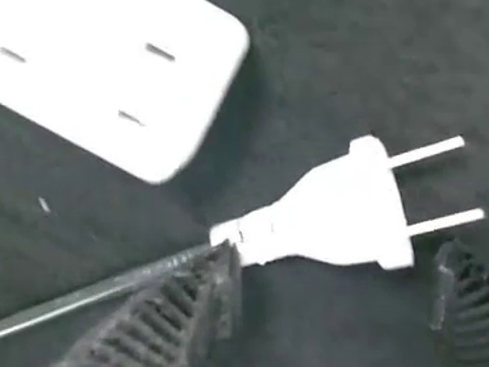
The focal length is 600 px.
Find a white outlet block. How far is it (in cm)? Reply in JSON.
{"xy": [76, 32], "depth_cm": 10.6}
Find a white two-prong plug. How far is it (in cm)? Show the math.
Pixel: (326, 215)
Endpoints: (347, 153), (347, 265)
Size in the image = 265 - 153 = 112 px
True size ~ 2.2 cm
Distance = focal length * true size / size in the image = 600 * 2.2 / 112 = 11.8 cm
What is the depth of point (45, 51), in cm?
10.7
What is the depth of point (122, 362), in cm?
9.3
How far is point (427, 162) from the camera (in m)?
0.112
